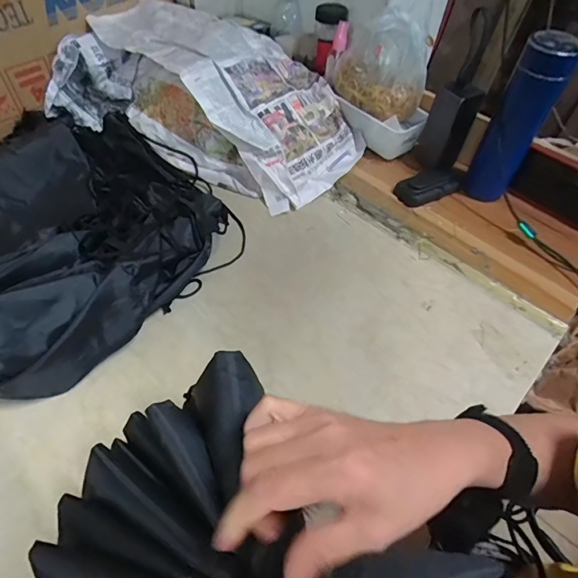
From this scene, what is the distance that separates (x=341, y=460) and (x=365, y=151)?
0.592 m

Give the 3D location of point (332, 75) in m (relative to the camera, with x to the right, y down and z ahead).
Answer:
(0.075, -0.366, 0.699)

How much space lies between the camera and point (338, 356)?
48.3 cm

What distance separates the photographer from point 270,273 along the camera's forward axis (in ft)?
1.798

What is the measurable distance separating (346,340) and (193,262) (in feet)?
0.701

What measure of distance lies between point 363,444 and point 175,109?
0.586m

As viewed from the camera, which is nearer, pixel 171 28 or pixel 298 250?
pixel 298 250

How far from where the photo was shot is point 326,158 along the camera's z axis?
658 mm

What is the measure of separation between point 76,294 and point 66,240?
0.212 feet

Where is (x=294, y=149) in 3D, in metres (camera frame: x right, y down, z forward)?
(0.009, -0.217, 0.638)

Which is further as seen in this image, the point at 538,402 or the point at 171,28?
the point at 171,28

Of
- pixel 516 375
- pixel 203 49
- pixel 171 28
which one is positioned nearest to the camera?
pixel 516 375

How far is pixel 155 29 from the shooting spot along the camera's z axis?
2.179 ft

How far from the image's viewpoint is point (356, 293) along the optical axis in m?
0.539

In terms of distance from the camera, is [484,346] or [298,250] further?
[298,250]

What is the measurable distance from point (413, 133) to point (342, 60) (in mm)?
174

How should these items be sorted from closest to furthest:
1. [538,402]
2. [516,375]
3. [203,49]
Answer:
1. [516,375]
2. [538,402]
3. [203,49]

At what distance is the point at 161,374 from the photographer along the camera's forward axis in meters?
0.459

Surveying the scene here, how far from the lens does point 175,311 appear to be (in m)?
0.511

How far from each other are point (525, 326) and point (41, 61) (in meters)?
0.829

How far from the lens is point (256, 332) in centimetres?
49.9

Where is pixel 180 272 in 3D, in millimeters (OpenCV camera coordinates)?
(-137, -21, 518)

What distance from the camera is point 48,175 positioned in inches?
24.29
